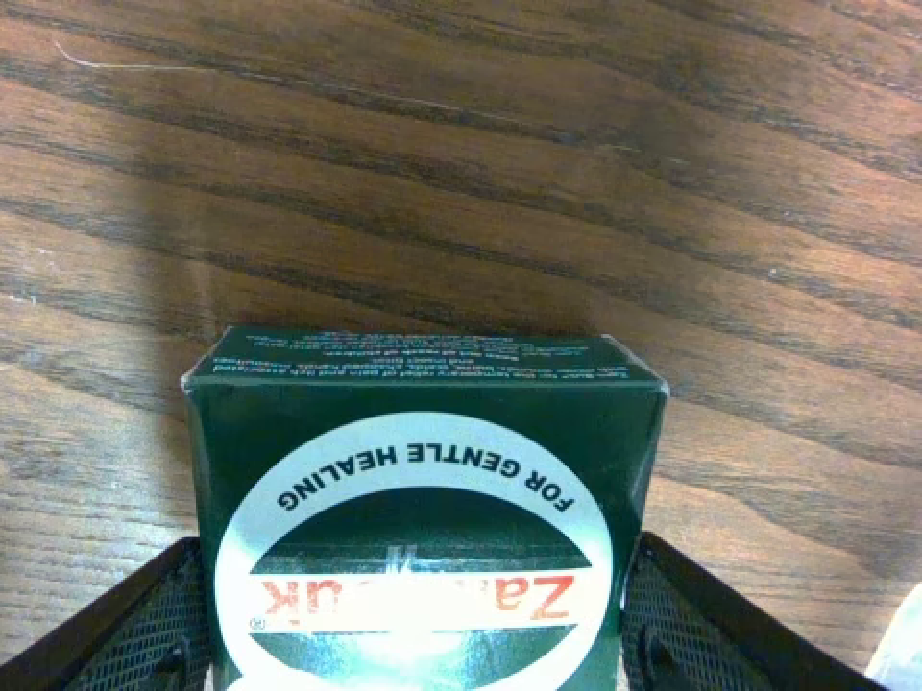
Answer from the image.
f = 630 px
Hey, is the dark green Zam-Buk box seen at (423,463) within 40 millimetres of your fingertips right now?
yes
